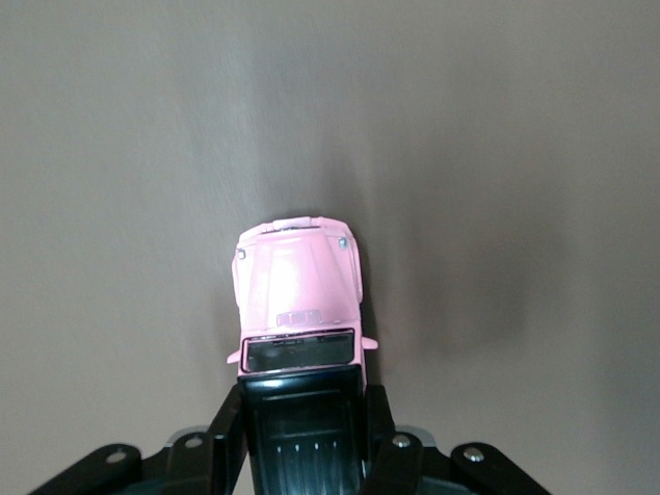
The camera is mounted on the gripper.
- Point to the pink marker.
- I don't see a pink marker.
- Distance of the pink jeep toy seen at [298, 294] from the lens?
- 6.1 inches
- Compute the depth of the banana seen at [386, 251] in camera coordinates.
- This photo doesn't show any banana.
